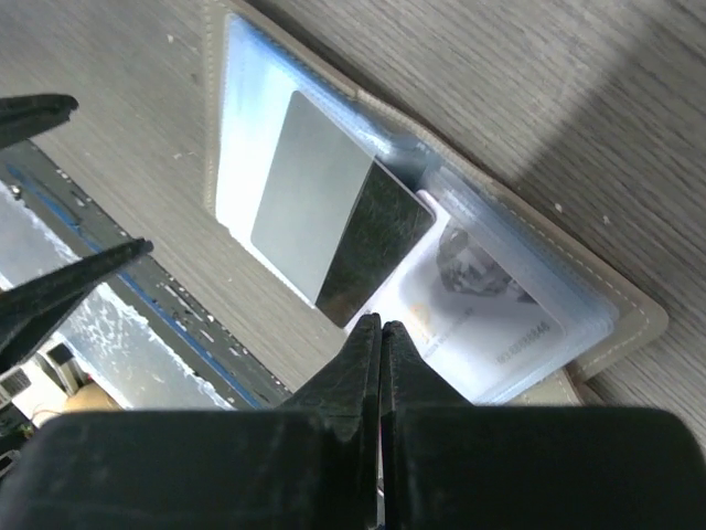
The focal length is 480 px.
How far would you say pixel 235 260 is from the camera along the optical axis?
24.8cm

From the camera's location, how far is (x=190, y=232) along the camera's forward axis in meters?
0.263

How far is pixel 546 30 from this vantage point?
0.097 metres

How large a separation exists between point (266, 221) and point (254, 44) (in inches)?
2.65

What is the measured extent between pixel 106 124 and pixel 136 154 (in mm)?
22

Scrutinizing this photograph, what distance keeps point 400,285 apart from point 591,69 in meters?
0.083

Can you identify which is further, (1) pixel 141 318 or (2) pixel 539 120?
(1) pixel 141 318

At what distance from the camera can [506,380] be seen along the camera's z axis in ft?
0.466

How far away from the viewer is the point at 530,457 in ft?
0.103

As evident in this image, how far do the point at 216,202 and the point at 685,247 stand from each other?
0.548 feet

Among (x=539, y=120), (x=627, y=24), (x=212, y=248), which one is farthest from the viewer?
(x=212, y=248)

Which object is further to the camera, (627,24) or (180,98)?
(180,98)

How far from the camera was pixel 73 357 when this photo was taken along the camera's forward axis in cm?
75.3

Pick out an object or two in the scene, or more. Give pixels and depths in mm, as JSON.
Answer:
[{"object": "pale card", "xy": [477, 310], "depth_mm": 135}]

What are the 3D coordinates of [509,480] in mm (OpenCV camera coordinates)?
(10, 14, 31)

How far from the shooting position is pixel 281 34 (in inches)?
5.60

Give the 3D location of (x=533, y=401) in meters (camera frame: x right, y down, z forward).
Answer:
(0.057, 0.043, 0.147)

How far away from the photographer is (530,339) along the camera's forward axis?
12.6 centimetres
